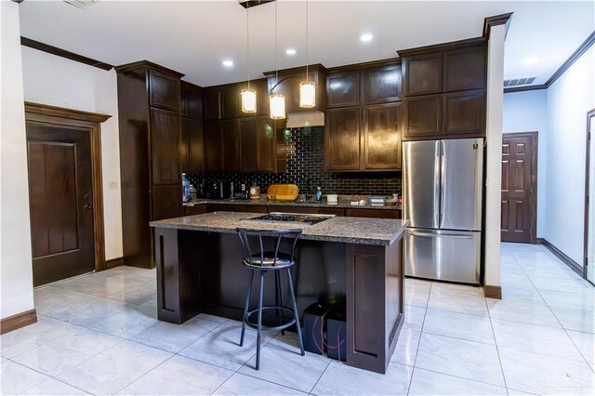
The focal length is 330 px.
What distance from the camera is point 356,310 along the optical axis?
219 centimetres

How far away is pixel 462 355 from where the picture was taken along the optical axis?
2.33m

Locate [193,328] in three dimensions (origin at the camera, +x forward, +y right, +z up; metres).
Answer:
(2.77, -0.86, -1.08)

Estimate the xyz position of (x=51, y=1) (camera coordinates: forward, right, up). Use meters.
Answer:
(2.89, -2.13, 1.70)

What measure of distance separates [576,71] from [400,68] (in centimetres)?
227

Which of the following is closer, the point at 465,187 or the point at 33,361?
the point at 33,361

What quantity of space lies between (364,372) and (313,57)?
11.7 feet

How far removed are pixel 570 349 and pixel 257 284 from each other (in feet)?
7.72

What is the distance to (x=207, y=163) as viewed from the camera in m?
5.68

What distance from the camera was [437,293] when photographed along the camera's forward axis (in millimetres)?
3609

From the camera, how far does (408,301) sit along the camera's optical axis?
337cm

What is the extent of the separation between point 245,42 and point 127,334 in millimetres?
3149

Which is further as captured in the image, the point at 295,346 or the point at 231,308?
the point at 231,308

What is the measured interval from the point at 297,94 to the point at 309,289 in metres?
3.02

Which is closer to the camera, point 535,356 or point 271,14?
point 535,356

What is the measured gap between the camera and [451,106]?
3.94 metres

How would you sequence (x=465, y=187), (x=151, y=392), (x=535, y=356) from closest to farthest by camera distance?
1. (x=151, y=392)
2. (x=535, y=356)
3. (x=465, y=187)

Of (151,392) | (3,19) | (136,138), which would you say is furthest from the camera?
(136,138)

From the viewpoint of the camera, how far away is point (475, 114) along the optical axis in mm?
3848

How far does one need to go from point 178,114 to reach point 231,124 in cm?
86

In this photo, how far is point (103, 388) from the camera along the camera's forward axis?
2.00 m

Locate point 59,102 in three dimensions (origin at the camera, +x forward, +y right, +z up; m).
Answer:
(4.07, -2.89, 1.16)

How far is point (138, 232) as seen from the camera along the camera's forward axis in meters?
4.60
